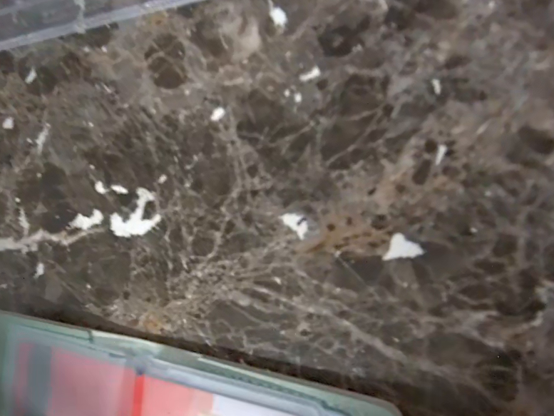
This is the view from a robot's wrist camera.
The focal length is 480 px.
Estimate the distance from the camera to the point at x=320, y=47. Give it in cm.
Approximately 14.0 cm
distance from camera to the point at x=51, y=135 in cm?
Approximately 18.0 cm
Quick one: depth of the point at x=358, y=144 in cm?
Approximately 13.1 cm
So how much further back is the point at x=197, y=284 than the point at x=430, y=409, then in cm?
Approximately 3.1 cm
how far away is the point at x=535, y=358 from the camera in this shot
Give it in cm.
Approximately 10.7 cm
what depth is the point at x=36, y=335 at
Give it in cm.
Approximately 15.6 cm
